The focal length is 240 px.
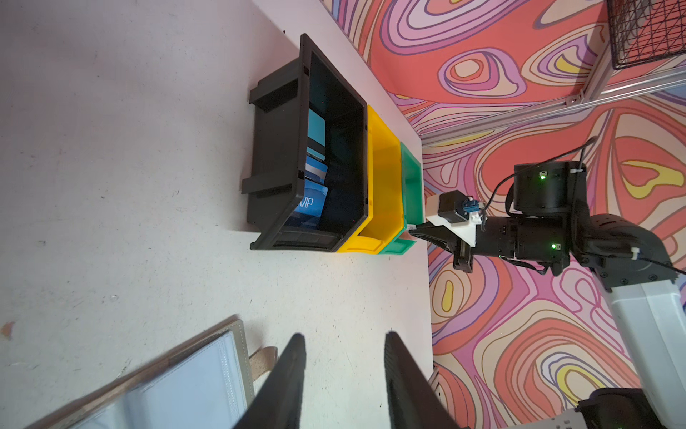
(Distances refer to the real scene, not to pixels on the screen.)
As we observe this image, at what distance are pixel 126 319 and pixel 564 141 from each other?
97.1 cm

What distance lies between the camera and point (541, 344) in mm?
649

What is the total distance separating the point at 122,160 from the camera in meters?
0.162

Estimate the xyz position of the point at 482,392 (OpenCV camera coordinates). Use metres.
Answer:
(0.406, 0.499, 0.706)

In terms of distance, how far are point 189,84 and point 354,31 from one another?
397 millimetres

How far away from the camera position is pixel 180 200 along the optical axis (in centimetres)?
19.0

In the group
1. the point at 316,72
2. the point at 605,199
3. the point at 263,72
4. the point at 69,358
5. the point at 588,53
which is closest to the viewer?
the point at 69,358

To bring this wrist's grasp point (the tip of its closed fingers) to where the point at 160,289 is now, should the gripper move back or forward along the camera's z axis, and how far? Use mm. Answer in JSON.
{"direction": "forward", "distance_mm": 80}

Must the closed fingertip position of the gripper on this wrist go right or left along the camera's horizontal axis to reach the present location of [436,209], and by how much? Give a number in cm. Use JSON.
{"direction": "right", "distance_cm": 12.0}

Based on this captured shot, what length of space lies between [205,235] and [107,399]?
108 mm

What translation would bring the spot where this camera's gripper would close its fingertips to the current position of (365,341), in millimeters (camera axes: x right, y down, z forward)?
(35, 157, 316)

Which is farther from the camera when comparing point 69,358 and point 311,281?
point 311,281

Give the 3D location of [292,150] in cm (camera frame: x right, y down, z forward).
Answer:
(-4.4, -4.8, 20.2)

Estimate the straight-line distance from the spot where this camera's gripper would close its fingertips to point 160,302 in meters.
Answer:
0.155

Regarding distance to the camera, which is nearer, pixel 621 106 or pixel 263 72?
pixel 263 72

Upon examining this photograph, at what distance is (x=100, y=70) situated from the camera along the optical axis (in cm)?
15.7

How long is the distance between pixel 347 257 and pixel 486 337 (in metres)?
0.604

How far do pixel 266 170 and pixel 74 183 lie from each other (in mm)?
122

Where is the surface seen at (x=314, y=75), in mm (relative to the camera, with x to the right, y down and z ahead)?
(-32, -132, 252)

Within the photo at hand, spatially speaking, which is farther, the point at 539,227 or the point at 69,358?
the point at 539,227

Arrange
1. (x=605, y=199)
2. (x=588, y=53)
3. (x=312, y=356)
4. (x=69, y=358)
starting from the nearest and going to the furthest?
1. (x=69, y=358)
2. (x=312, y=356)
3. (x=588, y=53)
4. (x=605, y=199)

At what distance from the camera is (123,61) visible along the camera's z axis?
168 mm

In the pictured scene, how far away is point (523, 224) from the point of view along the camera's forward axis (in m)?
0.327

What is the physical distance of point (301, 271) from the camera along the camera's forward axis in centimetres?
29.6

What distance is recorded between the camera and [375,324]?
44.6 cm

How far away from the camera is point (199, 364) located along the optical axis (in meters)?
0.185

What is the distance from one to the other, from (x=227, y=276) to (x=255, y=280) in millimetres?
31
